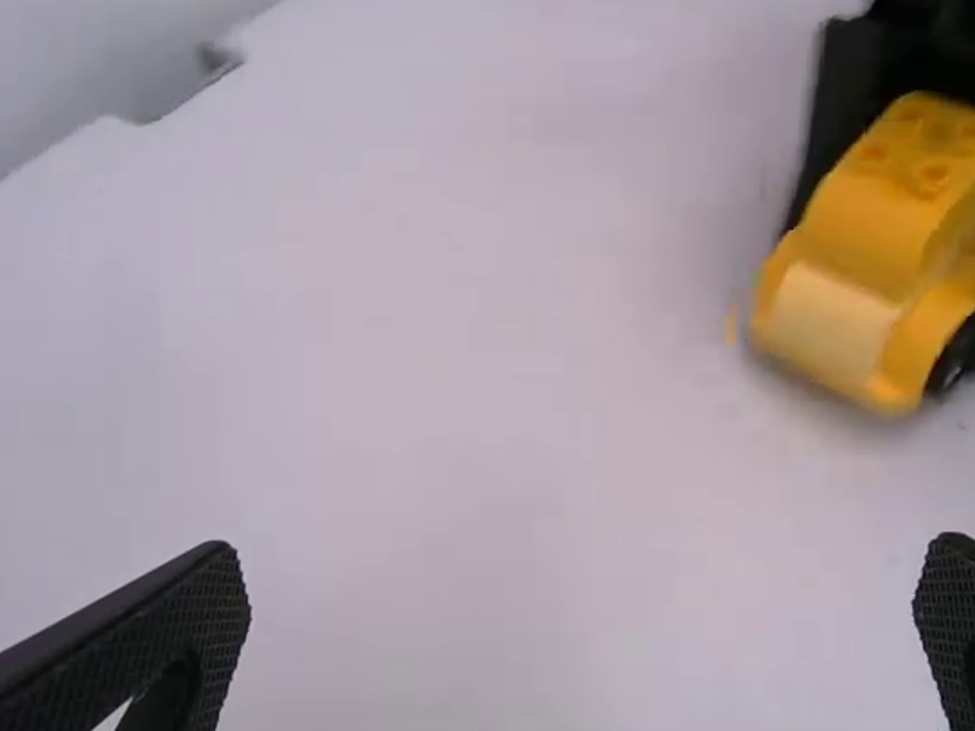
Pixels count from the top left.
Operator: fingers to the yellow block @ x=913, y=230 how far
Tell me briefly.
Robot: Around 12.5 centimeters, I'd say.
